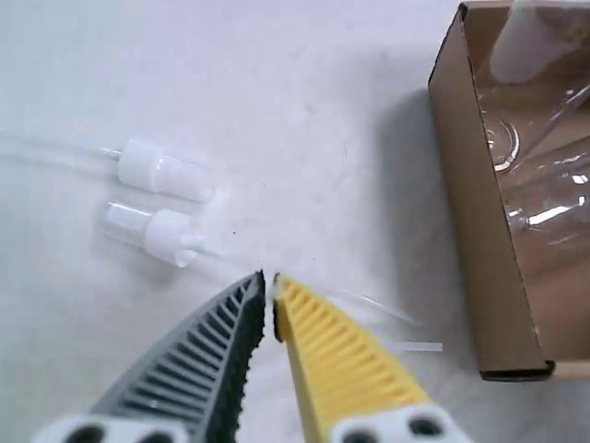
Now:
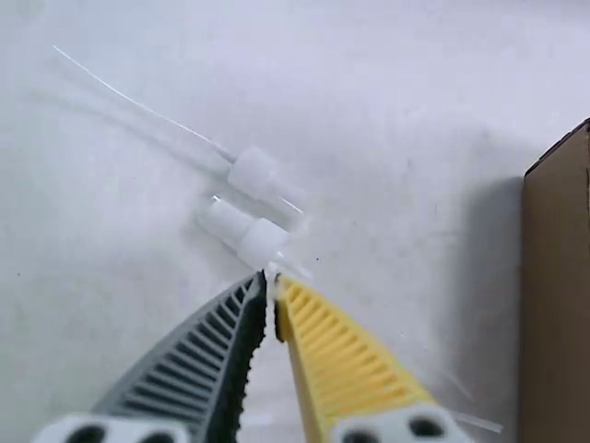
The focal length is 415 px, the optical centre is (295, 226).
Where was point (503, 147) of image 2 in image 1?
[403, 61]
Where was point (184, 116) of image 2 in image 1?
[65, 127]
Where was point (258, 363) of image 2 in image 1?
hidden
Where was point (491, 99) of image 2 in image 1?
[380, 15]
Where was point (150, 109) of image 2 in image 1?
[29, 130]
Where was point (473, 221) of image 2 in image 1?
[386, 147]
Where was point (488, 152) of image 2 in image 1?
[388, 72]
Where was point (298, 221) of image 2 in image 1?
[202, 199]
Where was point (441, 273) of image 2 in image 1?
[363, 209]
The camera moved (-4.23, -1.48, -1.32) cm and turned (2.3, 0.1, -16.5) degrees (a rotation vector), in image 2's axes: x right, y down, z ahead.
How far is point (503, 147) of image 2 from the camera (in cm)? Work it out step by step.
Same point in image 1: (403, 61)
Lens distortion: small
Corrected for the turn = (403, 61) rotated by (-2.3, -0.1, 16.5) degrees = (440, 116)
Shift in x = 440 - 503 = -63 px
Pixels from centre = 440 - 295 = 145 px
Depth = (focal length * move right - pixels from centre * move ahead) / shift = (415 * (-4.23) - 145 * (-1.32)) / (-63) = (-1755.45 - (-191.4)) / (-63) = -1564.05 / (-63) = 24.8 cm
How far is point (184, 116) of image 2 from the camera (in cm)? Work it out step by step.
Same point in image 1: (65, 127)
Lens distortion: small
Corrected for the turn = (65, 127) rotated by (-2.3, -0.1, 16.5) degrees = (102, 84)
Shift in x = 102 - 184 = -82 px
Pixels from centre = 102 - 295 = -193 px
Depth = (focal length * move right - pixels from centre * move ahead) / shift = (415 * (-4.23) - (-193) * (-1.32)) / (-82) = (-1755.45 - 254.76) / (-82) = -2010.21 / (-82) = 24.5 cm
